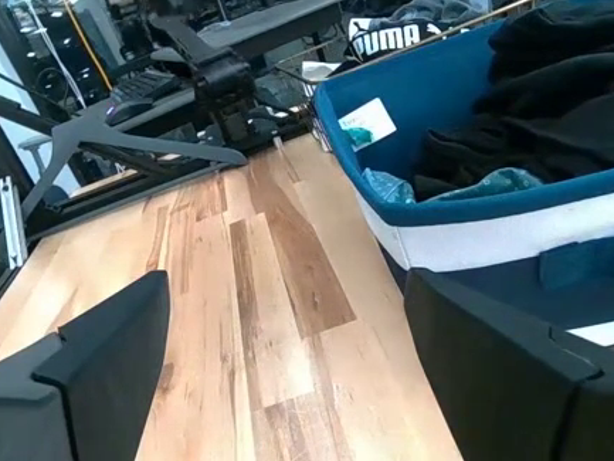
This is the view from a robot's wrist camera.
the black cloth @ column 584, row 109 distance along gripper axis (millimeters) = 145
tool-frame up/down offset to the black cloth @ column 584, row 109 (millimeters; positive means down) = -20
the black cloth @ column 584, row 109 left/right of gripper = right
